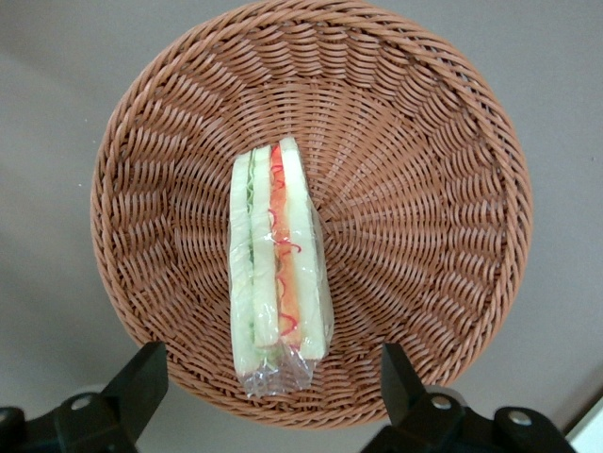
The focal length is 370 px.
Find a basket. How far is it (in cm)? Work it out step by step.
Pixel: (424, 189)
Edge pixels: (90, 214), (531, 214)
Size in pixels = 531 - 90 = 441 px
True size ~ 28.9 cm
Distance = focal length * true size / size in pixels = 370 * 28.9 / 441 = 24.2 cm
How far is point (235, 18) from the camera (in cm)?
21.5
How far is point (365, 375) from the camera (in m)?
0.282
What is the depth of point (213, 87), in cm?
25.1
